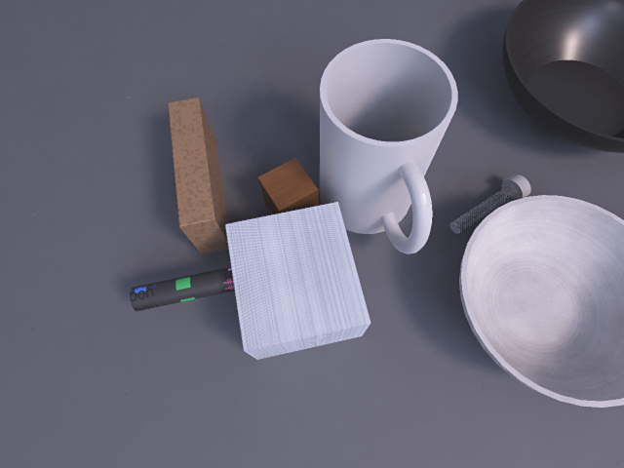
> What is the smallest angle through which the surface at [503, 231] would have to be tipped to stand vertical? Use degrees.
approximately 33 deg
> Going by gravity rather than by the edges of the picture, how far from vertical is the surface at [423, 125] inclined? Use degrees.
approximately 0 deg
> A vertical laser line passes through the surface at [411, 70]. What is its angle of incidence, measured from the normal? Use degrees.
approximately 90 deg
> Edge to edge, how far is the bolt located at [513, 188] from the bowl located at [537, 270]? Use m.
approximately 0.017 m
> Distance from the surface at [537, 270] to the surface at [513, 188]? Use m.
approximately 0.062 m
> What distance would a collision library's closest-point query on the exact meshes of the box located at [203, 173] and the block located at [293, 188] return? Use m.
approximately 0.030 m
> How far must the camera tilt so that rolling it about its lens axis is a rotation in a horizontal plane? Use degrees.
approximately 22 deg
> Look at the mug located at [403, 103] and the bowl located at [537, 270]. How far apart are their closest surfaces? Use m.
approximately 0.027 m
